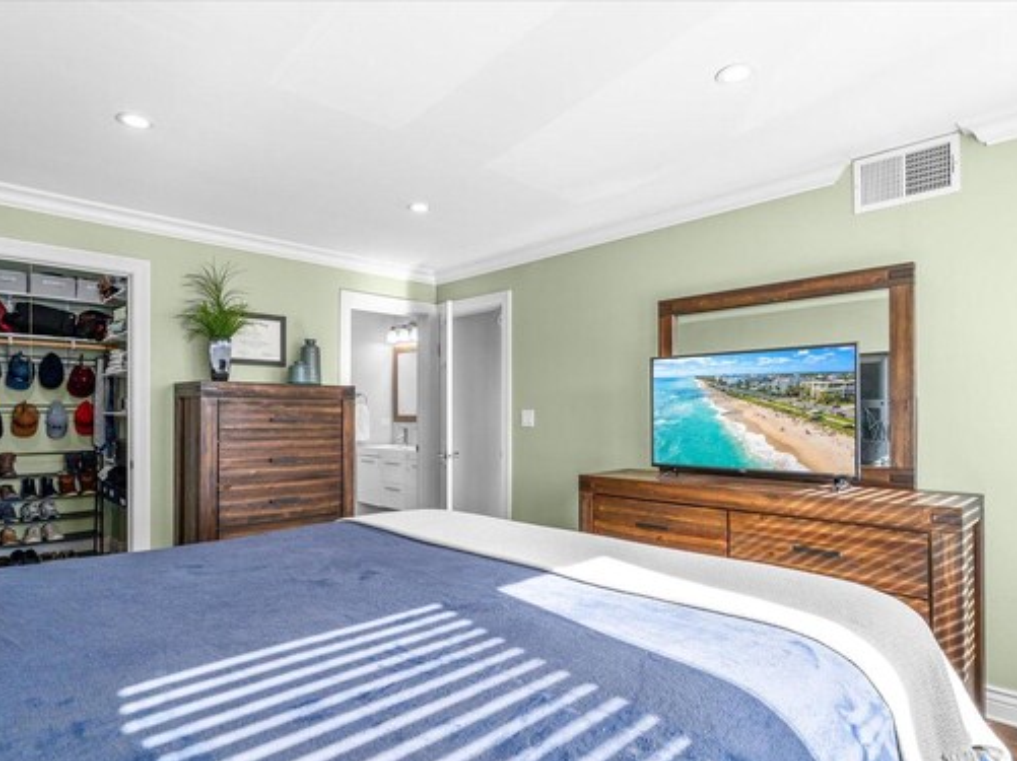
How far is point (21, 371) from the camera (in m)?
4.691
